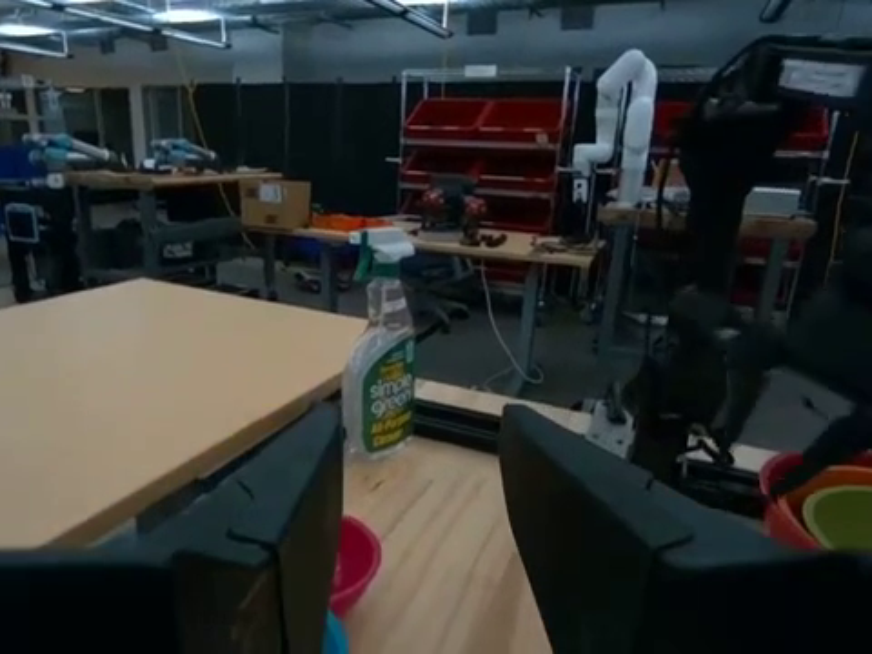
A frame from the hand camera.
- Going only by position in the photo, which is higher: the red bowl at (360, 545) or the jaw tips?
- the jaw tips
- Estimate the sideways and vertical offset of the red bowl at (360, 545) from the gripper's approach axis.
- 3.0 centimeters to the left and 29.6 centimeters down
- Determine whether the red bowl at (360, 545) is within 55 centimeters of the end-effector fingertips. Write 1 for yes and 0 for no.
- 1
